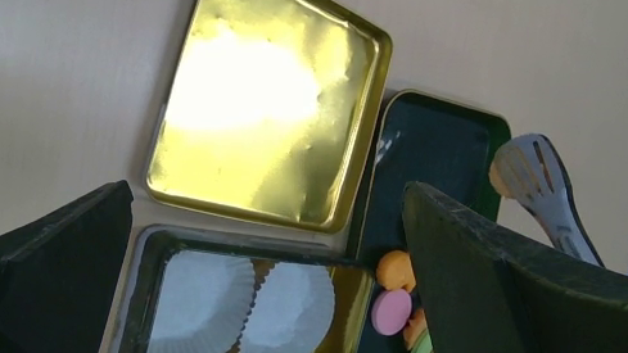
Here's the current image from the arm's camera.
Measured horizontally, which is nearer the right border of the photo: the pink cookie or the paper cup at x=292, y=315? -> the pink cookie
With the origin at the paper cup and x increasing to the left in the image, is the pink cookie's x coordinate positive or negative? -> negative
